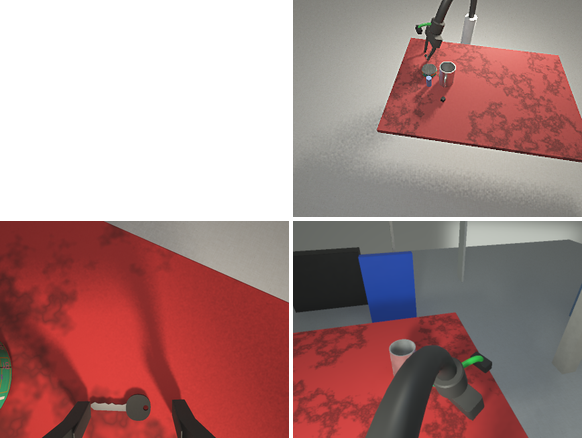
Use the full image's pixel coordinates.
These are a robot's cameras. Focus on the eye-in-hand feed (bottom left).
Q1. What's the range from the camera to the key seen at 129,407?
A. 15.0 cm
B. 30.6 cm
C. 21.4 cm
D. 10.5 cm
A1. A

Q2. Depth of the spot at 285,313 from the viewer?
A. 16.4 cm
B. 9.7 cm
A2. A

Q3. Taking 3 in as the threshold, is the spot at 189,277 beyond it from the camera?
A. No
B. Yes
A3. B

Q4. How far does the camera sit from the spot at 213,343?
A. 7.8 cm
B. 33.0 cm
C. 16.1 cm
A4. C

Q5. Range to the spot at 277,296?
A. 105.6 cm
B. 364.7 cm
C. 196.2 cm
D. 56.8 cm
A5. A

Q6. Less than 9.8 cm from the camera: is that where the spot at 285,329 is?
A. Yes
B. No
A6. B

